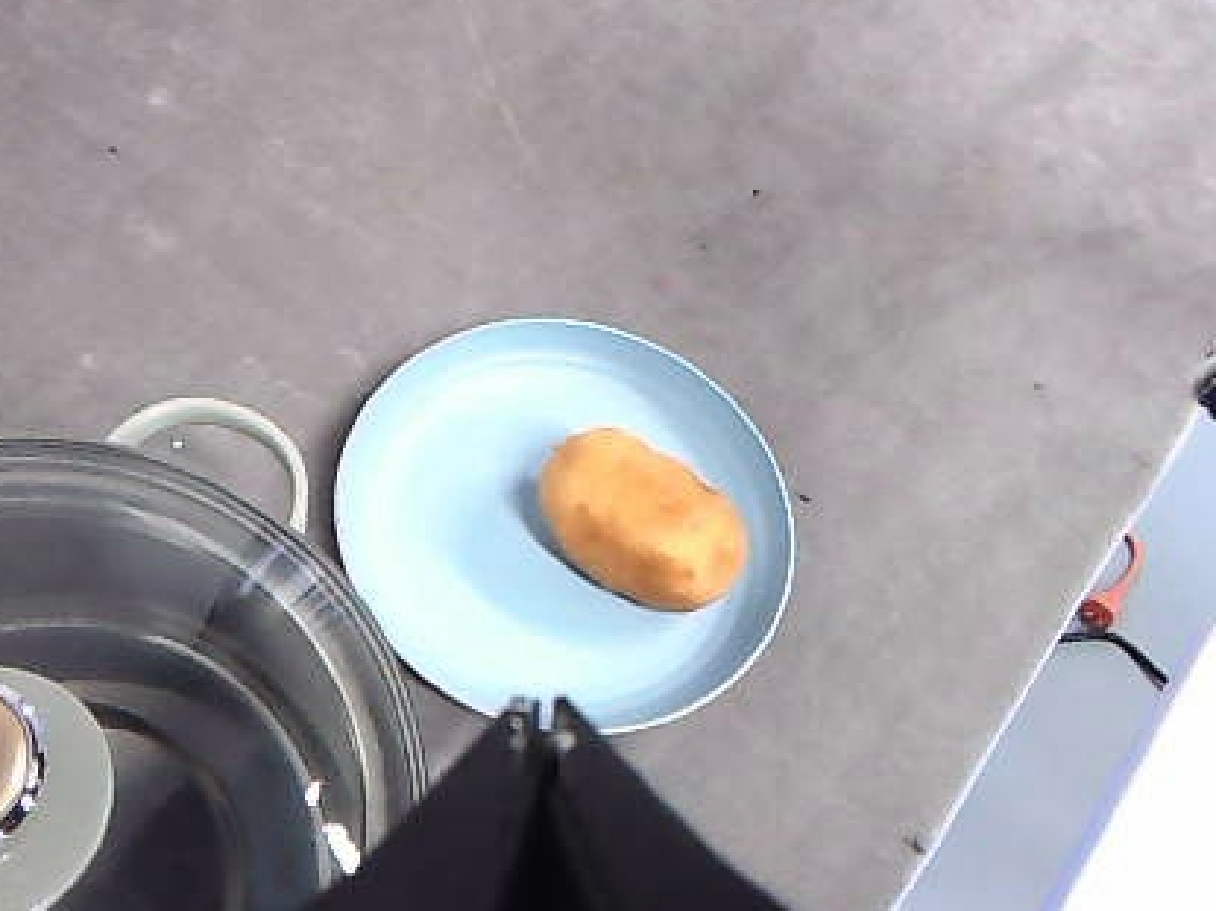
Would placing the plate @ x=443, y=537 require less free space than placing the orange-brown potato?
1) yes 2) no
2) no
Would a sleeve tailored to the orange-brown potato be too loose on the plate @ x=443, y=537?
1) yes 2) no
2) no
